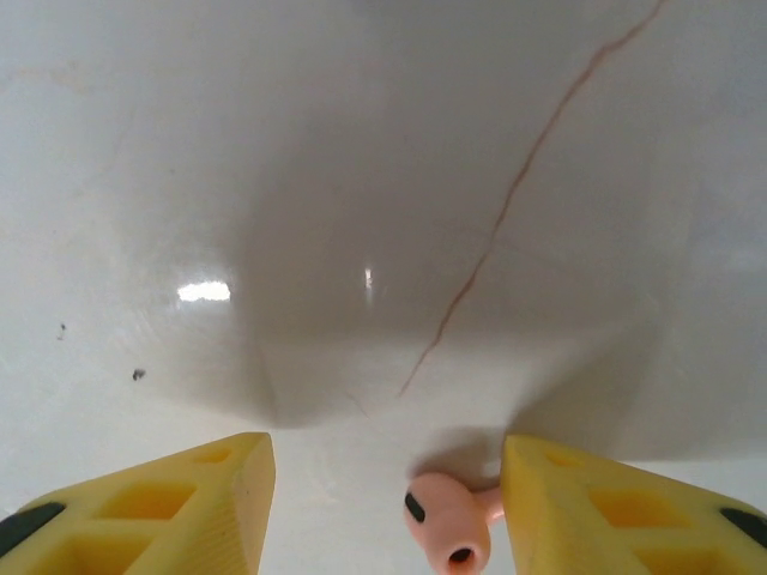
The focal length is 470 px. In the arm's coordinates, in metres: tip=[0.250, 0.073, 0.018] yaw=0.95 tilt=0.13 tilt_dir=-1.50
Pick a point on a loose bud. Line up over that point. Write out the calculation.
Loose bud: pixel (450, 528)
Where the gripper would land: (389, 441)
Gap right in the image: about 0.013 m
Gap up in the image: about -0.006 m
Image right, in the arm's axes = (cos(yaw), sin(yaw)) = (cos(0.95), sin(0.95)) = (0.582, 0.813)
Image up, in the arm's axes = (-sin(yaw), cos(yaw)) = (-0.813, 0.582)
Move = gap right * image right + gap up * image up = 0.013 * (0.582, 0.813) + (-0.006) * (-0.813, 0.582) = (0.012, 0.007) m
New position = tip + move = (0.250, 0.073) + (0.012, 0.007) = (0.262, 0.080) m
Distance to move = sqrt(0.012^2 + 0.007^2) = 0.014 m
Lined up already (within 0.02 m)? 0.014 < 0.02, so yes
